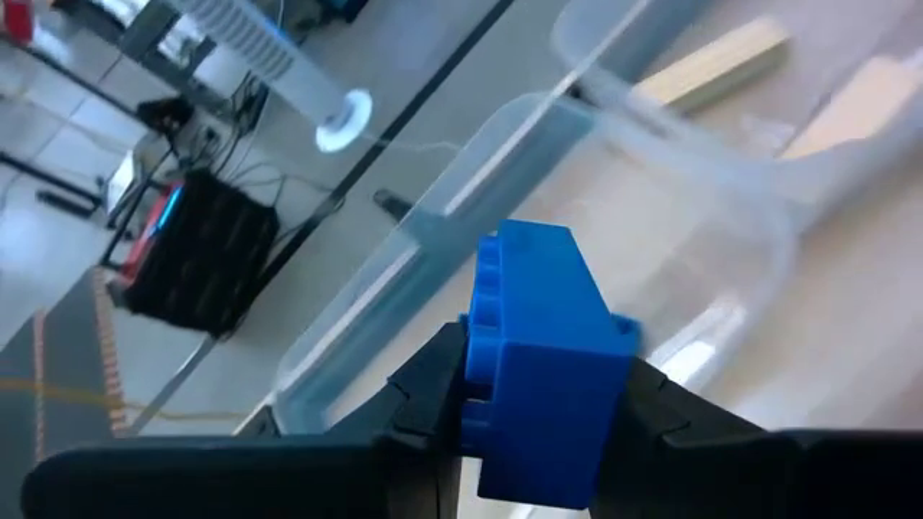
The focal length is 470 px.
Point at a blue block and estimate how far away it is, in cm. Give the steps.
Position in the image: (553, 351)
Endpoints: (467, 355), (626, 375)
Size in pixels = √((626 − 467)² + (375 − 355)²) = 160 px
True size ≈ 2.5 cm
Depth = focal length × true size ÷ size in pixels = 470 × 2.5 ÷ 160 = 7.3 cm
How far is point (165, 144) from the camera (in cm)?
265.2
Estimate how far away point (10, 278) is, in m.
3.020
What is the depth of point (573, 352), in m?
0.069
